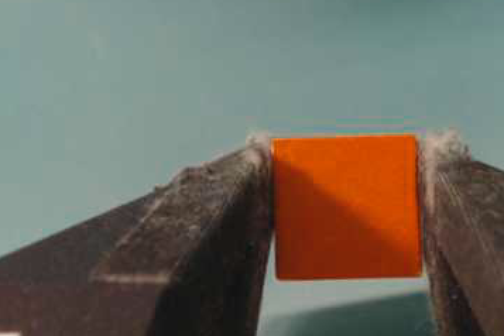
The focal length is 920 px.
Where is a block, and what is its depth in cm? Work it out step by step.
Pixel: (346, 206)
Edge pixels: (345, 136), (349, 279)
Apparent span = √((349 − 345)² + (279 − 136)²) = 143 px
Real span ≈ 2.4 cm
Depth = focal length × real span ÷ apparent span = 920 × 2.4 ÷ 143 = 15.4 cm
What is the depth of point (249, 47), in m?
0.324
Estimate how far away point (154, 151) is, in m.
0.324
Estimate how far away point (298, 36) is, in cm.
32.3
